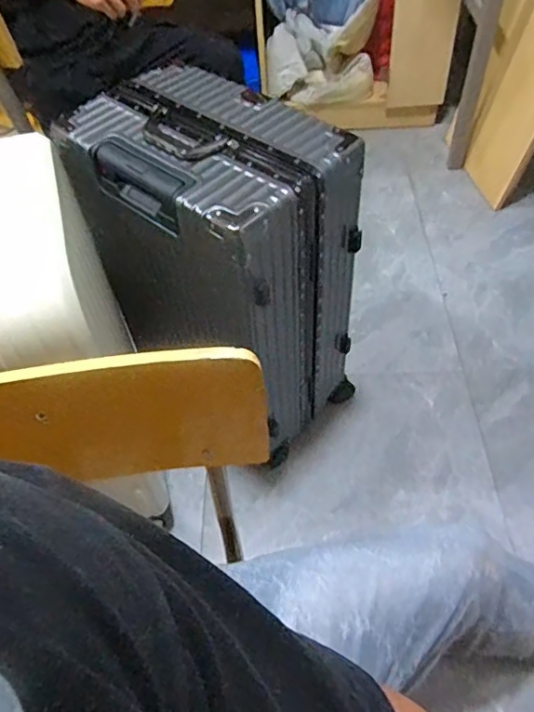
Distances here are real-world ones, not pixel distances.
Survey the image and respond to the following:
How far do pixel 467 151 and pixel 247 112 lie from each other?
1042 millimetres

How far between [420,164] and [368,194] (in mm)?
233

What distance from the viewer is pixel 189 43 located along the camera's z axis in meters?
1.275

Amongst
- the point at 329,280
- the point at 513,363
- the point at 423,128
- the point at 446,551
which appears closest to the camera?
the point at 446,551

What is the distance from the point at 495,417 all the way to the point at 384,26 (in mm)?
1184

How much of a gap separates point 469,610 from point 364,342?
0.772 m

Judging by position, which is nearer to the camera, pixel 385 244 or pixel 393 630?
pixel 393 630

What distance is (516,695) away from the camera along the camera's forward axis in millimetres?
856

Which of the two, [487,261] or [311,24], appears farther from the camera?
[311,24]

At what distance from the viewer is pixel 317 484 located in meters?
1.114

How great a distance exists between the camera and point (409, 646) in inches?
22.17

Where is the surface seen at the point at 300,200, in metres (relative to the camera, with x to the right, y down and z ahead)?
(0.043, -0.196, 0.700)

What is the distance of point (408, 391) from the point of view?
1.232m

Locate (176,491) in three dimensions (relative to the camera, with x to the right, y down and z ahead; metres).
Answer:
(-0.183, 0.273, 1.126)

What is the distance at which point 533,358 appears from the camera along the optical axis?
125.8 centimetres

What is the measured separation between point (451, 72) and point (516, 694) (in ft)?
5.418

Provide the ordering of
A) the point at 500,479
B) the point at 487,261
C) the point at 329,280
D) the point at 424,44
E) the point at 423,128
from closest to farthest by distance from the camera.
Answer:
the point at 329,280 < the point at 500,479 < the point at 487,261 < the point at 424,44 < the point at 423,128

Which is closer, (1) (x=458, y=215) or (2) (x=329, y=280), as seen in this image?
(2) (x=329, y=280)

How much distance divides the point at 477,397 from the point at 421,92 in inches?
42.19

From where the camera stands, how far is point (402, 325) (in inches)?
52.98

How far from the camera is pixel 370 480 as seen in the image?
1.116 metres

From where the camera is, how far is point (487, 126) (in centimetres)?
153.6

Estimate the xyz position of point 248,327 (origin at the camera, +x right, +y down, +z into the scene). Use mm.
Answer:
(-25, -39, 775)
